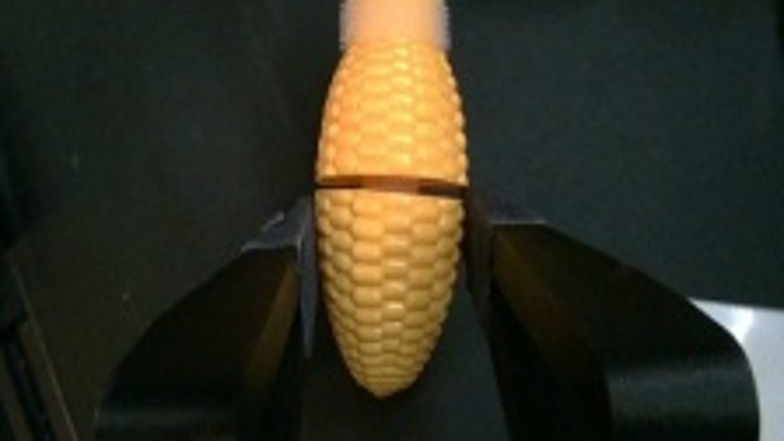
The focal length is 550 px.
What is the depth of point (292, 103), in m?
0.19
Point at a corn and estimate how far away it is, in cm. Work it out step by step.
Location: (393, 145)
Edges: (321, 179), (464, 188)
Apparent size = √((464 - 321)² + (188 - 179)²) = 143 px
Actual size ≈ 3.4 cm
Depth = focal length × actual size / apparent size = 550 × 3.4 / 143 = 13.1 cm
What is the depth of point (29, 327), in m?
0.18
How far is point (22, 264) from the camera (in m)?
0.18
